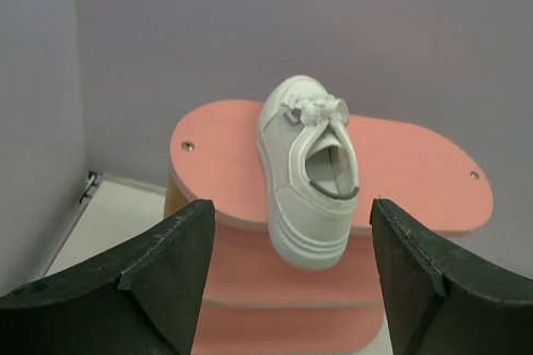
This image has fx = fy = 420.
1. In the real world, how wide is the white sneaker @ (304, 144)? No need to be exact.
roughly 9 centimetres
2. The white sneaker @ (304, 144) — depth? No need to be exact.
The depth is 37 centimetres.
